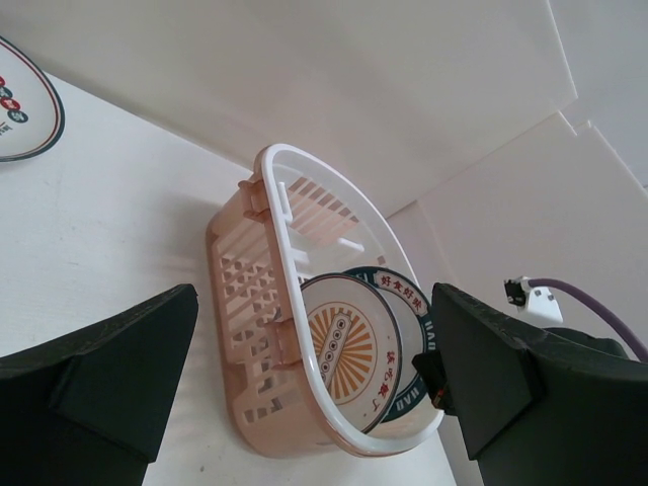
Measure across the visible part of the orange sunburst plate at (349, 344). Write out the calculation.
Physical span ≈ 17.3 cm
Edges: (341, 275), (376, 425)
Span in pixels = √((376 − 341)² + (425 − 275)²) = 154 px
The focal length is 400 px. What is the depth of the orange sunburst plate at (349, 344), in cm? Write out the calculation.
Distance = focal length × physical span / span in pixels = 400 × 17.3 / 154 = 44.9 cm
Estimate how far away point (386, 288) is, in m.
0.508
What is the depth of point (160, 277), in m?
0.481
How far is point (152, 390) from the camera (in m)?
0.114
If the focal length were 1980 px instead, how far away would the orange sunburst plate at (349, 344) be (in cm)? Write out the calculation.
Distance = focal length × physical span / span in pixels = 1980 × 17.3 / 154 = 222.4 cm
